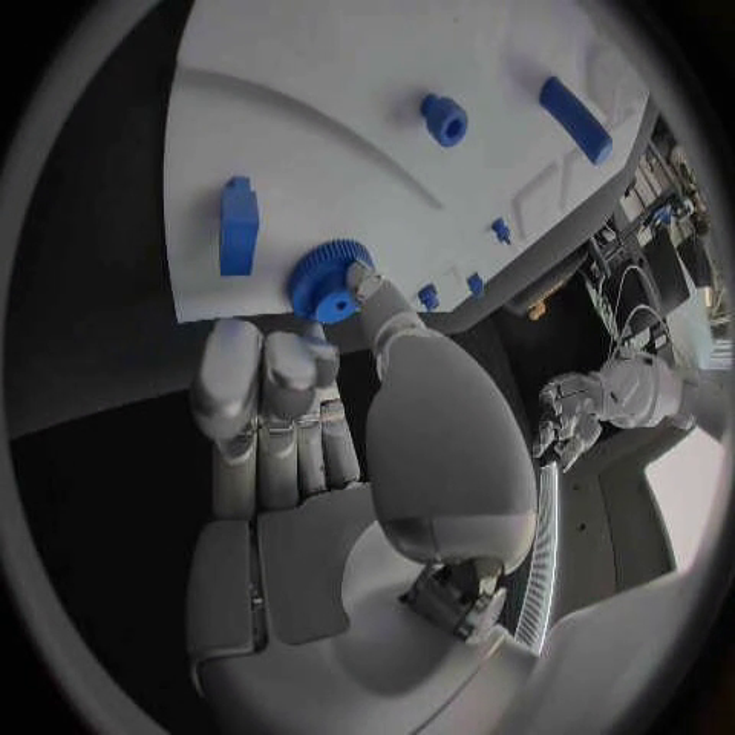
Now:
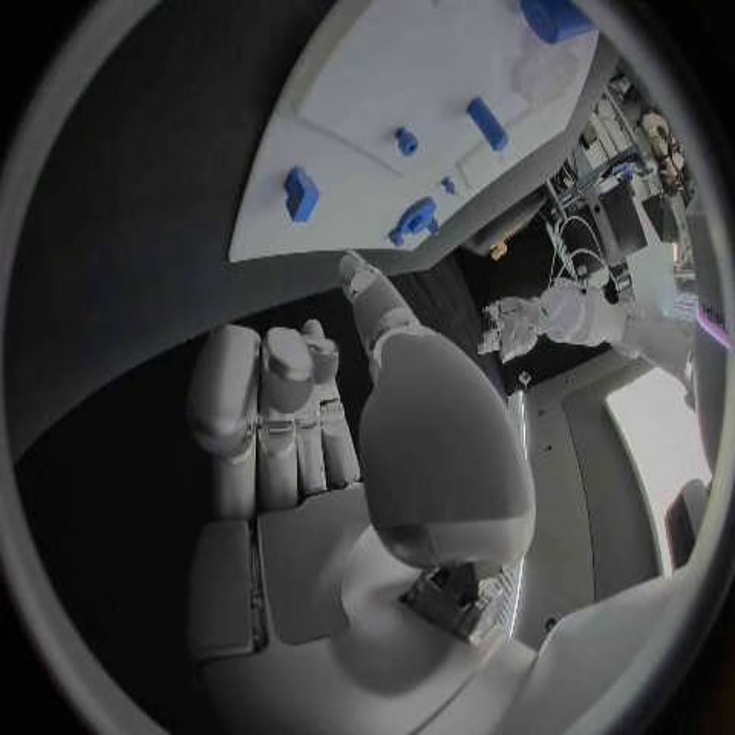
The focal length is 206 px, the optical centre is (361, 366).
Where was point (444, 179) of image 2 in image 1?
[496, 223]
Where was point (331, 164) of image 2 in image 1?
[306, 175]
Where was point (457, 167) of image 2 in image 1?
[513, 207]
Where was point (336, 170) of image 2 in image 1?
[318, 187]
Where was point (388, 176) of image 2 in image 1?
[415, 207]
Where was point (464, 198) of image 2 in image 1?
[517, 250]
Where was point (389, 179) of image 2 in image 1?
[418, 212]
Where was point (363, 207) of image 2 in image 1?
[379, 254]
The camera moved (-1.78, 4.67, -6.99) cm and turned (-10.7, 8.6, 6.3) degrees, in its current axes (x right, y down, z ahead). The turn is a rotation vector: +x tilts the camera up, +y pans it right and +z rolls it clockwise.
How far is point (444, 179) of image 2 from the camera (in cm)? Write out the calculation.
In image 1: (496, 223)
Lens distortion: too large to triangulate
Depth by eye ≈ 21.0 cm
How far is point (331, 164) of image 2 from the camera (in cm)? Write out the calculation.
In image 1: (306, 175)
Lens distortion: too large to triangulate
Depth by eye ≈ 12.2 cm
